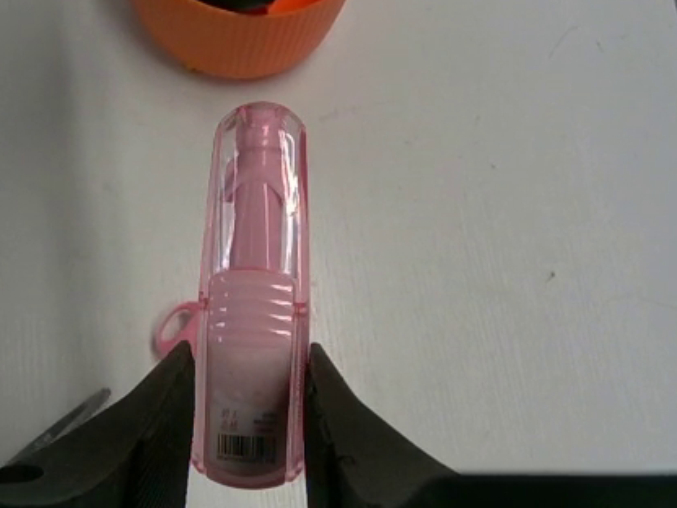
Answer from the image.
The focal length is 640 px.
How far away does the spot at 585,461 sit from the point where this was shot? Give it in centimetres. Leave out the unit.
44.8
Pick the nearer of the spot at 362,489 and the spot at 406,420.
spot at 362,489
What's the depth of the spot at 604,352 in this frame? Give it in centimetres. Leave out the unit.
47.1
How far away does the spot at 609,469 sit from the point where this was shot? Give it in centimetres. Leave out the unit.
45.2
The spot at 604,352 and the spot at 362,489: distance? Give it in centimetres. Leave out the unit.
44.5
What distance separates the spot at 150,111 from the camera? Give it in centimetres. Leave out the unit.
42.3
